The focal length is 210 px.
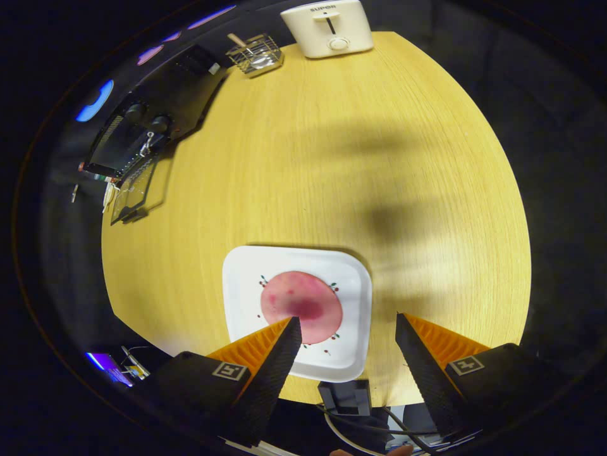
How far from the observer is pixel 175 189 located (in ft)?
0.935

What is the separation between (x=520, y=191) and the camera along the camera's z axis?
0.117 m

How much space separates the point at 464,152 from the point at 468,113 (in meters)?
0.074

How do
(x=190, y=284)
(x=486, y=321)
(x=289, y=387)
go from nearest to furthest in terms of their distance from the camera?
(x=486, y=321) < (x=289, y=387) < (x=190, y=284)

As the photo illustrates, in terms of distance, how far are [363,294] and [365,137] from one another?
17.2 centimetres

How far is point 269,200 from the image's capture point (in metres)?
0.210

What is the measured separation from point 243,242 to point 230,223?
32mm

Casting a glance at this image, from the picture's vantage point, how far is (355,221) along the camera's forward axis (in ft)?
0.575

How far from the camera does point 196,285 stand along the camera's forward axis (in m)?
0.235

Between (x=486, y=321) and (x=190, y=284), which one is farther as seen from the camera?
(x=190, y=284)

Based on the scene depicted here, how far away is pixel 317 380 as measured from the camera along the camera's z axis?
16.5 centimetres

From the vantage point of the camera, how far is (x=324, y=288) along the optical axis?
17.3 centimetres

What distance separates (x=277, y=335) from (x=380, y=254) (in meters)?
0.110

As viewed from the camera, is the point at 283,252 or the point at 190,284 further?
the point at 190,284

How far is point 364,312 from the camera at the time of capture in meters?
0.156

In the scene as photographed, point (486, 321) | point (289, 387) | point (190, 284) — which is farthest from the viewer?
point (190, 284)

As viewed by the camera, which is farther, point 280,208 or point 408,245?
point 280,208

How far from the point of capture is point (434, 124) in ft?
0.524

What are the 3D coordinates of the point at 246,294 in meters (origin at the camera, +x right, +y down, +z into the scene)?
(-0.063, 0.079, 0.204)

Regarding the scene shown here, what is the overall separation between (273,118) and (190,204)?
0.556ft

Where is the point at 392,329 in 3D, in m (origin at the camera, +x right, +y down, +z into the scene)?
(0.073, 0.102, 0.149)

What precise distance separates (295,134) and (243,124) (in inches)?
3.91

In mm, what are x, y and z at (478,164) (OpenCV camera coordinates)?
(164, -75, 138)
